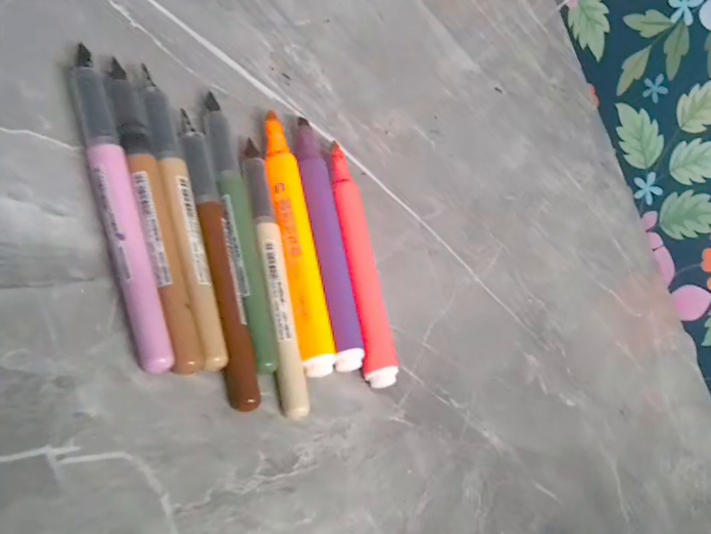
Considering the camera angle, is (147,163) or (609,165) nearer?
(147,163)

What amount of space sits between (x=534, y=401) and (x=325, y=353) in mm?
168

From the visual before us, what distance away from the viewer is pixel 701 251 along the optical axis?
67.7 centimetres

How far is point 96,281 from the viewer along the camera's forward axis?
0.880 ft

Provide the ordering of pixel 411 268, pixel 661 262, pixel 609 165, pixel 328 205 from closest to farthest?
pixel 328 205, pixel 411 268, pixel 609 165, pixel 661 262

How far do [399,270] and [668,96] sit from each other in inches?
19.22

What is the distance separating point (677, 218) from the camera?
2.284 ft

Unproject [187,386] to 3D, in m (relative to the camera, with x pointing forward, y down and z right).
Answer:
(0.272, 0.042, -0.057)

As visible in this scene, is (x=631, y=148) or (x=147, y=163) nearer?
(x=147, y=163)

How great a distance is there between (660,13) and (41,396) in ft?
2.309

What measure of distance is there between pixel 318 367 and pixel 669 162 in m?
0.559

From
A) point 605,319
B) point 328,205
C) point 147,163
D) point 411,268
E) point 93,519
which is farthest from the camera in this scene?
point 605,319

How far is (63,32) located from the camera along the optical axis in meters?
0.305

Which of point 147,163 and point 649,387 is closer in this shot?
point 147,163

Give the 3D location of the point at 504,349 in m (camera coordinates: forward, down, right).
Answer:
(0.410, 0.048, 0.092)

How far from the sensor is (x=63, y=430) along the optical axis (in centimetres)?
23.9

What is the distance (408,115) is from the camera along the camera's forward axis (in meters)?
0.445

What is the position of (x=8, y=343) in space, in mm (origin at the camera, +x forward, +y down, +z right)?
(241, 23, -101)

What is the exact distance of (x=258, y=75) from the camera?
36.9 cm

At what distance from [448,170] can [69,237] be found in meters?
0.247

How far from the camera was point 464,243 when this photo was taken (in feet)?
1.403

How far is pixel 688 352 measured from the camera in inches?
23.97

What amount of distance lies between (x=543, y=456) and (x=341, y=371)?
14.9 centimetres
